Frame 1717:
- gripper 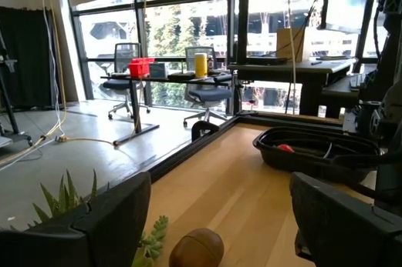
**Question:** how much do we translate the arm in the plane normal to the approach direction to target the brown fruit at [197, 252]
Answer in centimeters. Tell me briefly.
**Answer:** 1 cm left and 14 cm down, roughly.

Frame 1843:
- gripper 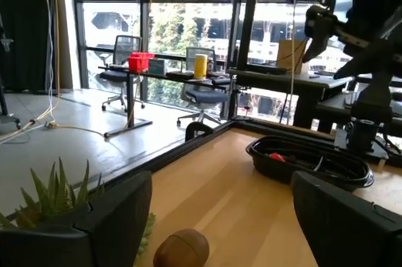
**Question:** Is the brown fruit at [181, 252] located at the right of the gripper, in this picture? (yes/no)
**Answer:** No.

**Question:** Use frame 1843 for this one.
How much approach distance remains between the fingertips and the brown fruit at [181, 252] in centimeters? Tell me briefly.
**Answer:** About 11 cm.

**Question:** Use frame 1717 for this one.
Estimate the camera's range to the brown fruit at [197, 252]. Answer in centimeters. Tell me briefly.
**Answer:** Roughly 26 cm.

